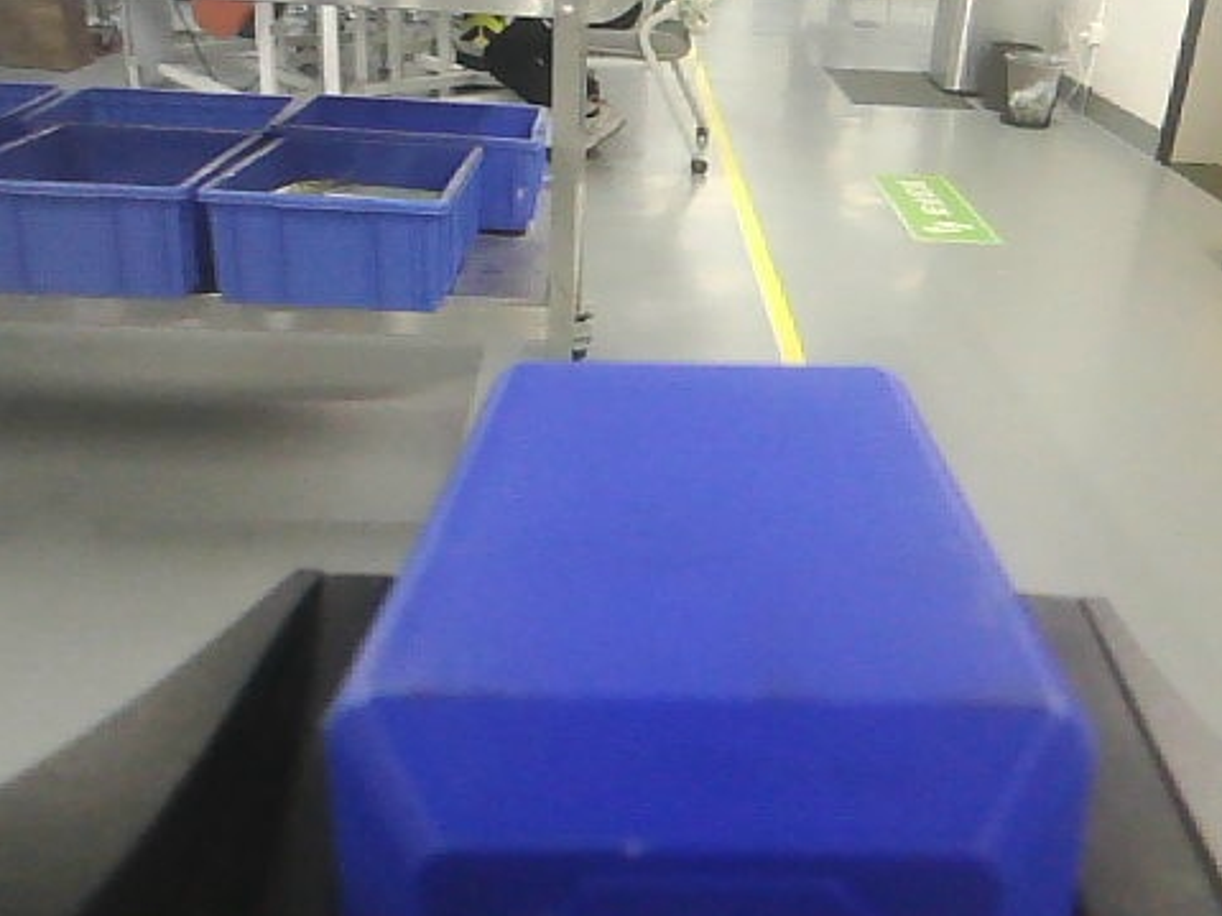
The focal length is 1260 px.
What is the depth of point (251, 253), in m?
1.651
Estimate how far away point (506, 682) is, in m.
0.073
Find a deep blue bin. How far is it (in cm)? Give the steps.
Location: (705, 715)
Endpoints: (332, 715), (1082, 715)
Size in the image = 1082 - 332 = 750 px
True size ≈ 4.2 cm
Depth = focal length * true size / size in the image = 1260 * 4.2 / 750 = 7.1 cm
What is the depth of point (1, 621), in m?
1.771
